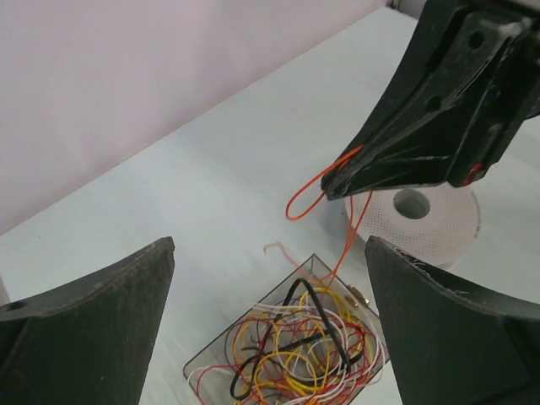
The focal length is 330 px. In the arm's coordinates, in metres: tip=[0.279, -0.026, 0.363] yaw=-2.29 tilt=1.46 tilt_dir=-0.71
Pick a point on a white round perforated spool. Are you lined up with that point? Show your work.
White round perforated spool: at (440, 236)
Spot straight below the gripper: (291, 359)
Gap right in the picture ≈ 0.218 m
Gap up in the picture ≈ 0.149 m
Picture right, in the arm's axes = (cos(yaw), sin(yaw)) = (cos(-2.29), sin(-2.29)) = (-0.659, -0.752)
Picture up, in the arm's axes = (-sin(yaw), cos(yaw)) = (0.752, -0.659)
Move = gap right * picture right + gap up * picture up = 0.218 * (-0.659, -0.752) + 0.149 * (0.752, -0.659) = (-0.032, -0.262) m
New position = tip + move = (0.279, -0.026) + (-0.032, -0.262) = (0.247, -0.288) m
Length of the move = sqrt((-0.032)^2 + (-0.262)^2) = 0.264 m
Lined up (within 0.02 m)? 0.264 >= 0.02, so no
